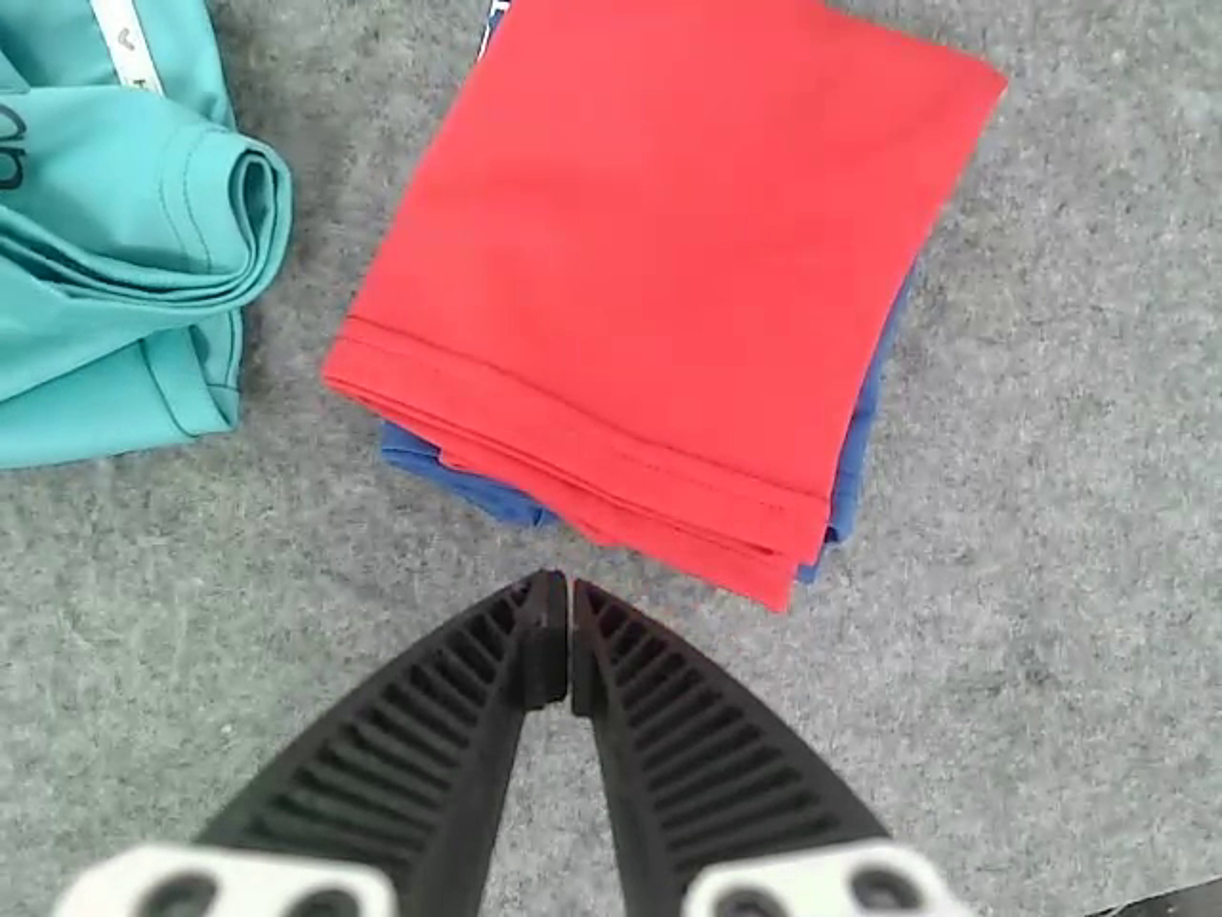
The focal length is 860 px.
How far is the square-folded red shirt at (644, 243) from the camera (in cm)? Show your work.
True size ≈ 13.0 cm
Edge pixels: (423, 155), (877, 336)
Size in the image = √((877 - 423)² + (336 - 155)²) = 489 px
Distance = focal length × true size / size in the image = 860 × 13.0 / 489 = 22.9 cm
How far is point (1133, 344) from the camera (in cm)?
31.6
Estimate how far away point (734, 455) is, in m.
0.225
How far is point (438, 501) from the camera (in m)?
0.272
